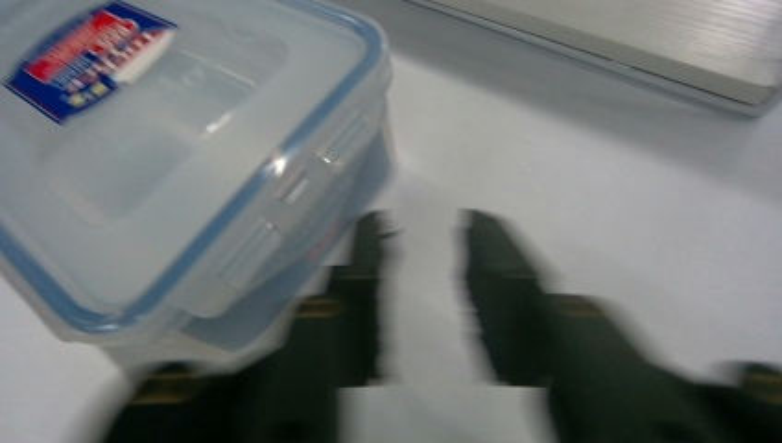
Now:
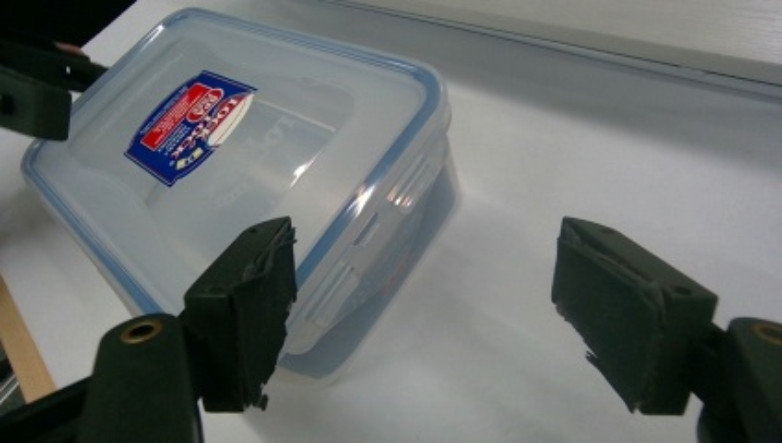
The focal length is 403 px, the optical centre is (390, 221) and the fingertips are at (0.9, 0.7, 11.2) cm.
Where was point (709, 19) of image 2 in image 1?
[636, 17]
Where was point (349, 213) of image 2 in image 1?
[272, 168]
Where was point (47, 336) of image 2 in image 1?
out of view
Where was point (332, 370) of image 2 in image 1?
[247, 342]
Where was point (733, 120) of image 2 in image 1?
[651, 115]
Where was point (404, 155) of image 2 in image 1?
[338, 110]
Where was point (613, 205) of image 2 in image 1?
[540, 185]
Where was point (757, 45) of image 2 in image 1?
[676, 46]
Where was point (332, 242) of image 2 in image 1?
[252, 198]
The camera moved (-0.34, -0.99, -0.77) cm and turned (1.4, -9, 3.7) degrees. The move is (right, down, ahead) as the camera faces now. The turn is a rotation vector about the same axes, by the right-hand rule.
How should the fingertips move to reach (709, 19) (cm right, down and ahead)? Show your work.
Match in image 1: (636, 17)
Lens distortion: small
With the camera's turn undone = (636, 17) rotated by (-1.4, 9, -3.7) degrees = (713, -13)
Shift in y = -13 - 19 = -32 px
Pixels from centre = -13 - 221 = -234 px
Depth = (focal length * move down - pixels from centre * move ahead) / shift = (403 * (-0.99) - (-234) * (-0.77)) / (-32) = (-398.97 - 180.18) / (-32) = -579.15 / (-32) = 18.1 cm
Right of the camera ~ 14.5 cm
Down from the camera ~ -9.2 cm
From the fingertips = (right, down, depth) - fingertips = (14.5, -9.2, 18.1) - (0.9, 0.7, 11.2) = (13.6, -9.9, 6.9) cm
Would closing now pinch that exact spot? no
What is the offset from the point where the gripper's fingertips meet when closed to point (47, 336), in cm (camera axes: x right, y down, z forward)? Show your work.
Match in image 1: out of view, so can't triangulate
Estimated depth ~ 23.3 cm
Right of the camera ~ -20.1 cm
Down from the camera ~ 6.8 cm
From the fingertips = (right, down, depth) - fingertips = (-20.1, 6.8, 23.3) - (0.9, 0.7, 11.2) = (-21.0, 6.1, 12.1) cm
Would closing now pinch that exact spot? no
